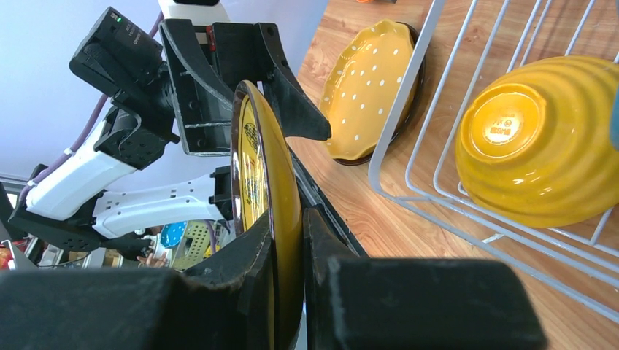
The distance between the camera and the point at <447, 119> comes out to 34 centimetres.
The distance between the camera and the point at <577, 101> comes out to 18 centimetres.
The distance between the camera and the point at <341, 109> comes out to 48 centimetres.
The distance between the camera and the point at <547, 154> comes out to 19 centimetres.
The distance between the camera and the point at <171, 200> comes out to 48 centimetres.
The distance between the camera and the point at <166, 213> comes out to 48 centimetres.
Relative to the camera, the point at <297, 233> sits at a depth of 10 centimetres.
